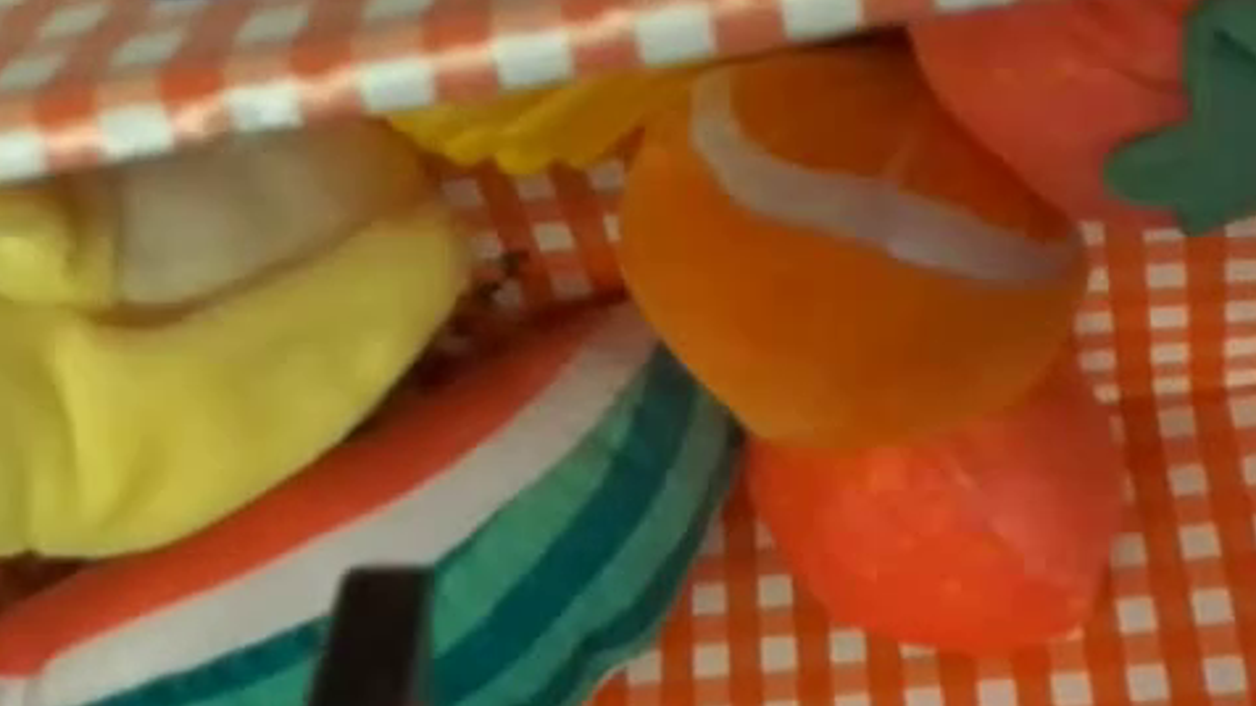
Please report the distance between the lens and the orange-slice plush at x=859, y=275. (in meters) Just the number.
0.223

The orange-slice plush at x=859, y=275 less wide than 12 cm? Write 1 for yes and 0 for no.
1

